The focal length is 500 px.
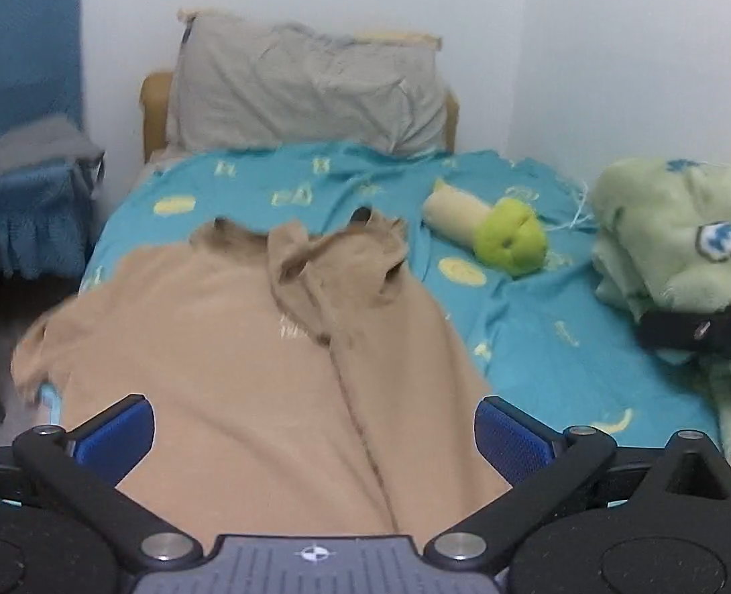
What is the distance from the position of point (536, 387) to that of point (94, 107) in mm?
1343

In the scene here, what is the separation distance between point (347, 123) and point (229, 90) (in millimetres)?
295

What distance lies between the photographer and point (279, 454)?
34.5cm

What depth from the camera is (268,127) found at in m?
1.112

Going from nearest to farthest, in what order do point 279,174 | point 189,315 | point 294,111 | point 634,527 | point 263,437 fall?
point 634,527
point 263,437
point 189,315
point 279,174
point 294,111

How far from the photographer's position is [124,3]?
1089mm

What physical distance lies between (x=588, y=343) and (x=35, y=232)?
3.548 ft

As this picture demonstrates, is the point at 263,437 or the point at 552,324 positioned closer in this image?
the point at 263,437

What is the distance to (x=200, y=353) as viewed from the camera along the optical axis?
44.3cm

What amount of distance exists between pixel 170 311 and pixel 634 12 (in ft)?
4.070

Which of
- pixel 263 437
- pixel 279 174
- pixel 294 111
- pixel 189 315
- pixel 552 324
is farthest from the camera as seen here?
pixel 294 111

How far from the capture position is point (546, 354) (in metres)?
0.532

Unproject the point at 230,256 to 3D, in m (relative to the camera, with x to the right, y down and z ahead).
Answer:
(-0.169, -0.050, 0.610)

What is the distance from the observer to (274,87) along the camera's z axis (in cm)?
109.4

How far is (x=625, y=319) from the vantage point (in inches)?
24.64

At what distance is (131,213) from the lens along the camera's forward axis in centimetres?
75.5

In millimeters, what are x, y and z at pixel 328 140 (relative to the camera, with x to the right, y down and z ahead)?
(-85, -372, 1147)

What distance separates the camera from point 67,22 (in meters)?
1.036

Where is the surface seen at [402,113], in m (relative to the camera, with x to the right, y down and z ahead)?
(0.098, -0.457, 1.189)

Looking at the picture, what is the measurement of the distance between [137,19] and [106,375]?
1.178 metres

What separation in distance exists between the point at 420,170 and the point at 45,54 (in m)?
1.064

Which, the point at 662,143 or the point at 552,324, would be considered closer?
the point at 552,324
